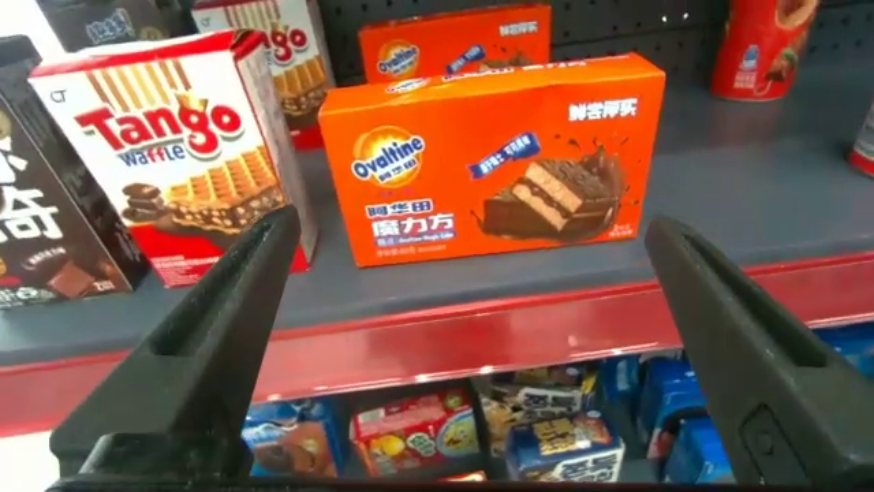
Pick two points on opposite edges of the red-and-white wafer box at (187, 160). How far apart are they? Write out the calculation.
True size ≈ 10.1 cm
Endpoints: (100, 184), (286, 135)
Size in pixels = √((286 - 100)² + (184 - 135)²) = 192 px
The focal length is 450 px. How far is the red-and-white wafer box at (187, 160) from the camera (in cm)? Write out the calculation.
Distance = focal length · true size / size in pixels = 450 · 10.1 / 192 = 23.7 cm
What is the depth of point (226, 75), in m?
0.20
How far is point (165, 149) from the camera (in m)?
0.22
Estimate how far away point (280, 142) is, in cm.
24.1
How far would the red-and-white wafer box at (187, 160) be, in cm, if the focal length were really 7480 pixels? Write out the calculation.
Distance = focal length · true size / size in pixels = 7480 · 10.1 / 192 = 393.5 cm
